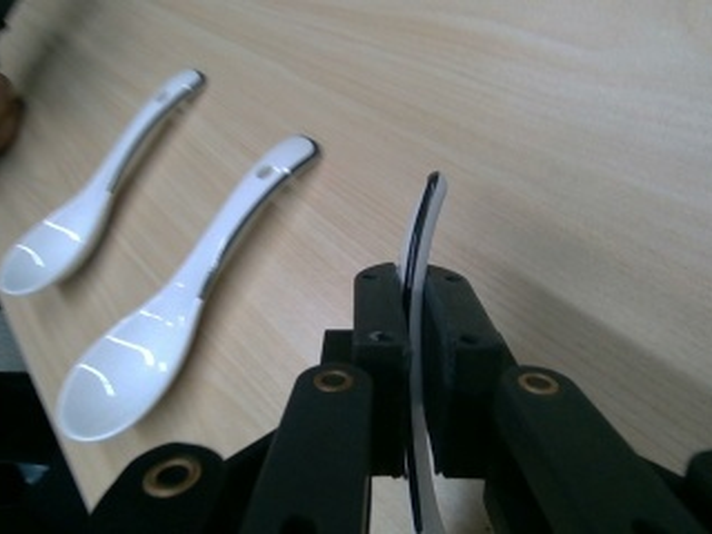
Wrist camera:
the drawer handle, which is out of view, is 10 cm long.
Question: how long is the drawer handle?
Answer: 10 cm

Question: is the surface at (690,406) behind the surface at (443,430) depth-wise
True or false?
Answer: True

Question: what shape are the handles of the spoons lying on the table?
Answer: they're long and narrow, with a gentle curve toward the rounded end.

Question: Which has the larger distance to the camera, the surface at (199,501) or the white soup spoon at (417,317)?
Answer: The white soup spoon at (417,317)

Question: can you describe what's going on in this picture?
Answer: a black gripper is holding a thin, curved white item with a dark edge over a light wooden table. two white spoons lie side by side on the table to the left.

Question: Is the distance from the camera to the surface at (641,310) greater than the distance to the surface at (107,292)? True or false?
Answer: False

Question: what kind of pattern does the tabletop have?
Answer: light wood grain

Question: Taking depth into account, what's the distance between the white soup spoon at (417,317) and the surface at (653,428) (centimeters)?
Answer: 5.8 cm

